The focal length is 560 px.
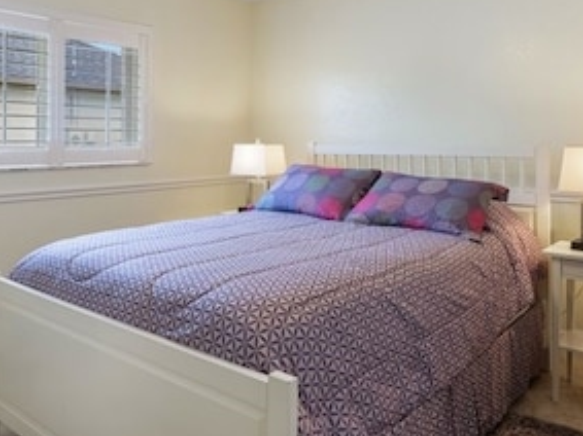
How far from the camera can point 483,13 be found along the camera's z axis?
330cm

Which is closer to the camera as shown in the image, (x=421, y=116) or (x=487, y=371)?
(x=487, y=371)

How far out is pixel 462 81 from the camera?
3447mm

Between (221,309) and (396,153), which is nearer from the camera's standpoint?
(221,309)

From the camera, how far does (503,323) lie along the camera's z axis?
2.48 m

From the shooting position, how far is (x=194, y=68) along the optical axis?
13.9 feet

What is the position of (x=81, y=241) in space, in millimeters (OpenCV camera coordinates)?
(-866, 81, 2400)

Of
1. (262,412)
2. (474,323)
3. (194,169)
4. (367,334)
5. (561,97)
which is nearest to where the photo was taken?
(262,412)

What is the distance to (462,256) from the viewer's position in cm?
242

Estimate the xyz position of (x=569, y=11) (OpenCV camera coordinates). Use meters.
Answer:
(1.60, -1.19, 2.96)

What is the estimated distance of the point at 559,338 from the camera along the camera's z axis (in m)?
2.72

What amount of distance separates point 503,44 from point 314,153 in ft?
5.26

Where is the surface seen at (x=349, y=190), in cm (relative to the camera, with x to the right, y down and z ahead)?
(34, -18, 324)

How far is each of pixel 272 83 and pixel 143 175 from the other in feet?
4.39

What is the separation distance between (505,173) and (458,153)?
1.02 ft

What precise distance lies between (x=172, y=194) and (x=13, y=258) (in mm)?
1154

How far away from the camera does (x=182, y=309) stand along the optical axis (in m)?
1.74

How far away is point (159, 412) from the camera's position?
171 centimetres

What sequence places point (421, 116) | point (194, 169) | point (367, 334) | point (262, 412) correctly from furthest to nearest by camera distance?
point (194, 169), point (421, 116), point (367, 334), point (262, 412)

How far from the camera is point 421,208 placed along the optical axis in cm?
286

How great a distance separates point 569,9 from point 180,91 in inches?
107

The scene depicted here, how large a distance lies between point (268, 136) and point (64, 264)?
271cm
